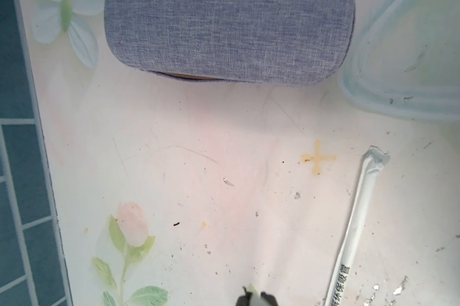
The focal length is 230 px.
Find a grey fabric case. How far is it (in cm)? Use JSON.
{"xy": [250, 19], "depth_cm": 12.7}
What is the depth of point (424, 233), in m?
0.151
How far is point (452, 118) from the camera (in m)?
0.135
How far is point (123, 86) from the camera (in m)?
0.201
